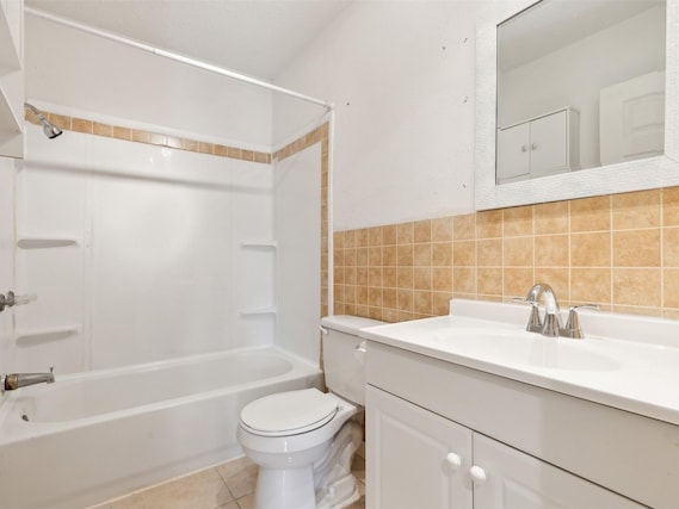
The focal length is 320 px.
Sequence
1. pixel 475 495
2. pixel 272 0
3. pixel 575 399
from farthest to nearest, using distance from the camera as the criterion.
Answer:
pixel 272 0
pixel 475 495
pixel 575 399

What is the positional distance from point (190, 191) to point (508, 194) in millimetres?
1937

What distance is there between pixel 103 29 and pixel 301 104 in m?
1.25

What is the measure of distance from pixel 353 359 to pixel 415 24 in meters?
1.51

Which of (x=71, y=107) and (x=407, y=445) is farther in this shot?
(x=71, y=107)

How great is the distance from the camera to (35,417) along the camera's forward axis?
154 cm

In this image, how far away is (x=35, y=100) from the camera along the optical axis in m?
1.72

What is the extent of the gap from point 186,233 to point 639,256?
2.24m

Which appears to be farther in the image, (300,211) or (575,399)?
(300,211)

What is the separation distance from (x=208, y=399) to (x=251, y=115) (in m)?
2.01

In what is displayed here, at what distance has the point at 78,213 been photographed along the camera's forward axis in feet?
5.99

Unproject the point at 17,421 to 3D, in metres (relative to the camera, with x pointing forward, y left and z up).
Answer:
(1.30, 1.36, -0.70)

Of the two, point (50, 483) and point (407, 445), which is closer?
point (407, 445)

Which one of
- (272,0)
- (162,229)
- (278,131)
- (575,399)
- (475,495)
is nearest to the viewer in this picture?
(575,399)

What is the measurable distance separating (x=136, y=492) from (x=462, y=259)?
175 cm

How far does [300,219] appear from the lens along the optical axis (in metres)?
2.22

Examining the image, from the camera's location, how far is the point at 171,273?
211 centimetres

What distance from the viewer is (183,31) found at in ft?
6.28

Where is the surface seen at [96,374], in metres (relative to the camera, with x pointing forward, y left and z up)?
(1.83, 1.43, -0.71)

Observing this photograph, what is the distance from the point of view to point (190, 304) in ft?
7.16

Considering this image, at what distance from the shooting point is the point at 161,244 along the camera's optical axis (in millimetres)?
2085

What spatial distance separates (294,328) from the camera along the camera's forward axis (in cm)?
227

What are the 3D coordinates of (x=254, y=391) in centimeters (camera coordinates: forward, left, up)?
(172, 46, -74)
